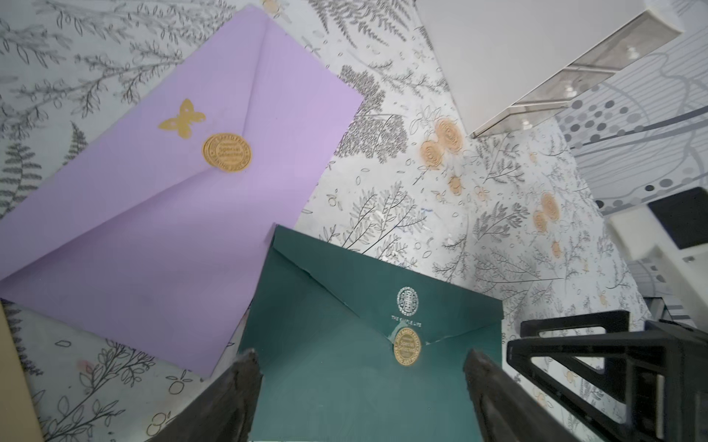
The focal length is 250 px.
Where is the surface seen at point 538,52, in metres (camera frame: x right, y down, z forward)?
(0.159, -0.140, 0.219)

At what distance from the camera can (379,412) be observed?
6.55 inches

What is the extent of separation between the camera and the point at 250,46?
187 mm

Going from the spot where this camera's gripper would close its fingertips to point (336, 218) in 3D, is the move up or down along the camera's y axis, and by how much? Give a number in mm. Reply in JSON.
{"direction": "up", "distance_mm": 53}

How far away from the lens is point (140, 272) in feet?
0.420

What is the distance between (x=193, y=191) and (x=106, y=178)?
0.039 metres

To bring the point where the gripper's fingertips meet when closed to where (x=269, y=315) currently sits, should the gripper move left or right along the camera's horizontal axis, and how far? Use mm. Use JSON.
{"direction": "left", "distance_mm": 53}

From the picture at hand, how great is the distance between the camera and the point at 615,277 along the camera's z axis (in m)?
0.373

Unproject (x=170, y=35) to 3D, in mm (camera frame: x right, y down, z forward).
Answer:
(-123, -115, 163)

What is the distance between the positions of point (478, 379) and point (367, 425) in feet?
0.367

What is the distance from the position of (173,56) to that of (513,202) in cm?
34.3

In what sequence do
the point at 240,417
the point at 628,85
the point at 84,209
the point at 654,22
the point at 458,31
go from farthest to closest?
the point at 628,85, the point at 458,31, the point at 654,22, the point at 84,209, the point at 240,417

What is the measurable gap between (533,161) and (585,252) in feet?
0.460

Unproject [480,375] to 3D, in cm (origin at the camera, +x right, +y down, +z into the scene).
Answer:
(4.1, 4.8, 8.3)

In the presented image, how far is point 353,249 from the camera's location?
18.7 cm

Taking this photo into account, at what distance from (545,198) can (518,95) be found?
160mm

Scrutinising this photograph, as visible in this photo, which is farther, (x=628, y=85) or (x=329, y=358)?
(x=628, y=85)

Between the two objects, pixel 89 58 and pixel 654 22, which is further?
pixel 654 22

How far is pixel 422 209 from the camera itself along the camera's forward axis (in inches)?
8.98

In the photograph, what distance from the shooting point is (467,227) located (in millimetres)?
251

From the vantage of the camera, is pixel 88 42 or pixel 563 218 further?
pixel 563 218

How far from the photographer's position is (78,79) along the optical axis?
0.135 meters

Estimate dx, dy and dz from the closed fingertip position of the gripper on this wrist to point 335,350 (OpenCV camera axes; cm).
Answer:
(-1.5, 2.8, 6.7)

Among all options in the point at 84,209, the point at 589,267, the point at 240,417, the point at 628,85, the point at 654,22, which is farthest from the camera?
the point at 628,85

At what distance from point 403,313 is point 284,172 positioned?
13.2 cm

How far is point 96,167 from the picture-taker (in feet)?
0.425

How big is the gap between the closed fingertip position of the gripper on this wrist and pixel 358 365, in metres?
0.082
